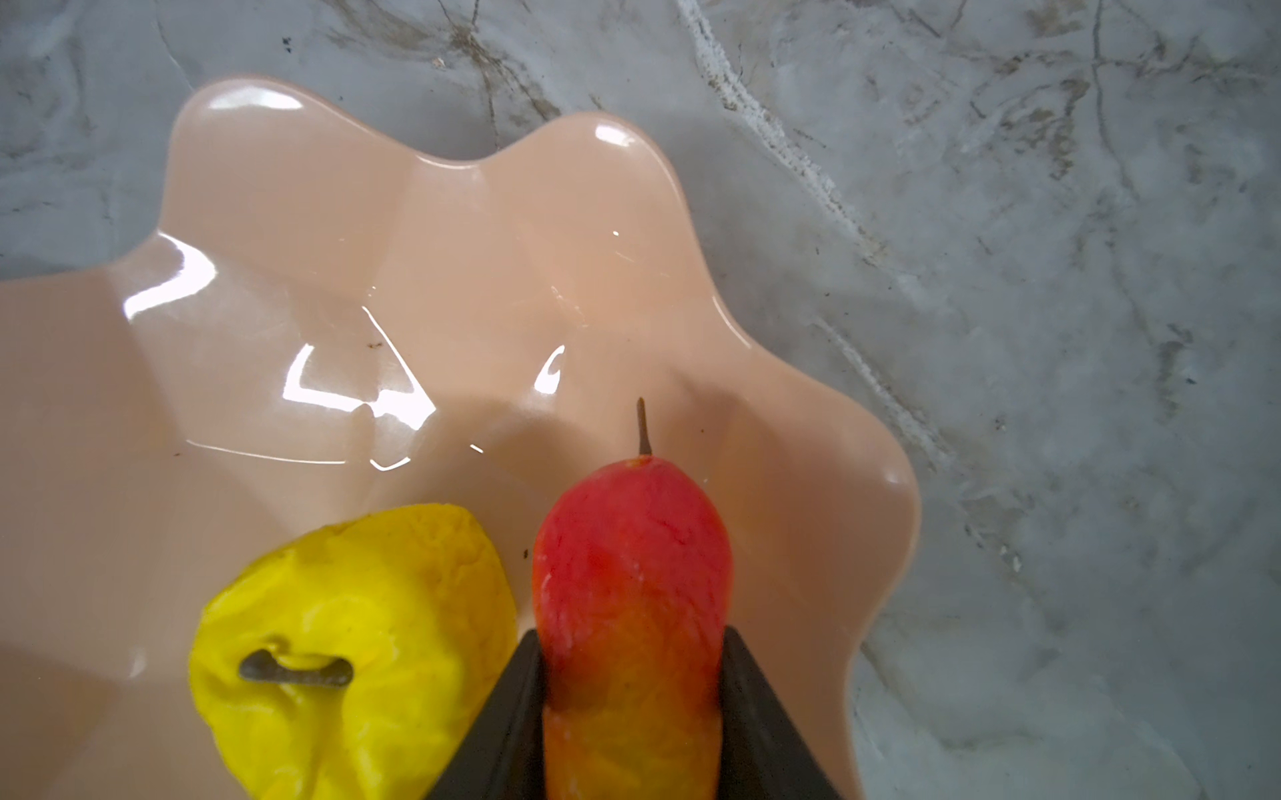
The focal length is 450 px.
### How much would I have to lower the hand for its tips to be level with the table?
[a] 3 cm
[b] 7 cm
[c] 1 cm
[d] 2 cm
[b]

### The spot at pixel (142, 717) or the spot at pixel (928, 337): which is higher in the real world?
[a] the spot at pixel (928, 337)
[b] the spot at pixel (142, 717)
[b]

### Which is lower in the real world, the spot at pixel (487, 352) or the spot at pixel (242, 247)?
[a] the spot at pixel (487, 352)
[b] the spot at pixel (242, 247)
[a]

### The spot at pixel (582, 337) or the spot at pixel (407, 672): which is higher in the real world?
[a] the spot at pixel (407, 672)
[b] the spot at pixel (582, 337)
[a]

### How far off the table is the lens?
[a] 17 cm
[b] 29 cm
[a]

